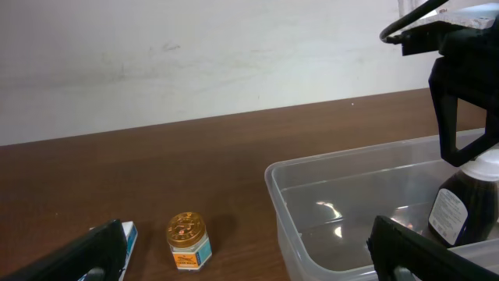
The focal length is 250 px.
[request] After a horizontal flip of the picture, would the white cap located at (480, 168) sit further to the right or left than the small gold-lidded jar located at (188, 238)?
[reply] left
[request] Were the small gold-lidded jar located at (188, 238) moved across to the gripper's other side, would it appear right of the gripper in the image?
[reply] yes
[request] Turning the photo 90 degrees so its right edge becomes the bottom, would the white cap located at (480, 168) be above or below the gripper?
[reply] below
